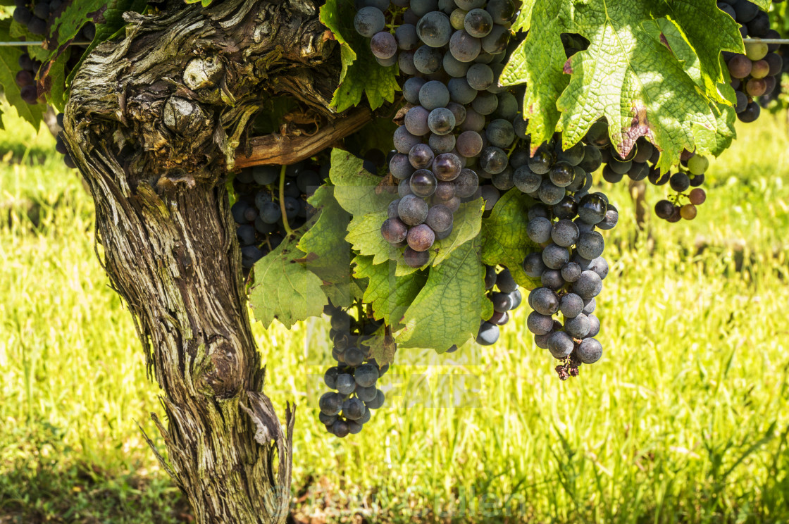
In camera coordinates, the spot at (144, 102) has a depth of 47cm.
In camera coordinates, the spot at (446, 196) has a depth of 43cm.
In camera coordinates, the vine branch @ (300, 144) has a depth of 53cm.
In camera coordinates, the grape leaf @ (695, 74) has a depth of 43cm.
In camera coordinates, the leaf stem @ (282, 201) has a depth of 56cm.
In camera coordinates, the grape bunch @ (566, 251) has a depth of 46cm.
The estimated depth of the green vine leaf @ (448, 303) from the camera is 48cm.
